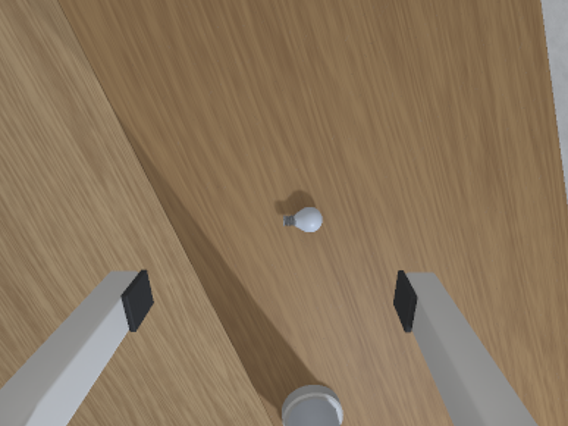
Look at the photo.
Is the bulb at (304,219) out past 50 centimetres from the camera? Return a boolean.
false

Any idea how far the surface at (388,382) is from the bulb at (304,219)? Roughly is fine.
approximately 30 centimetres

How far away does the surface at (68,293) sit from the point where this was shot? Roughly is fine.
approximately 118 centimetres

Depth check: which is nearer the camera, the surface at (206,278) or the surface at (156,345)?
the surface at (206,278)

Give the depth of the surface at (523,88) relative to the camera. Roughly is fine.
approximately 43 centimetres

